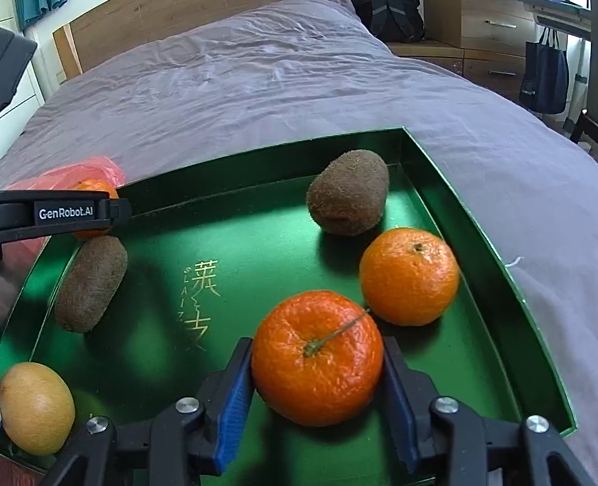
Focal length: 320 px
Can you tell how far point (x=389, y=289) is from the camera? (in m) No need to be exact. Digits only.
0.12
Let me check the distance from point (x=549, y=216) to point (x=507, y=311). (in m) No need to be exact. Digits only.
0.11
Say whether point (x=507, y=311) is located less than 0.08 m from the camera that shot this.
No.
Where along the depth axis is point (x=80, y=54), counting from the camera? (in m) No need to be exact. Digits only.
1.21
Give the depth of point (x=549, y=216) relative to the camera. (in m) No need to be exact. Digits only.
0.16
Camera distance of point (x=297, y=332)? (in m) No need to be exact. Digits only.
0.10
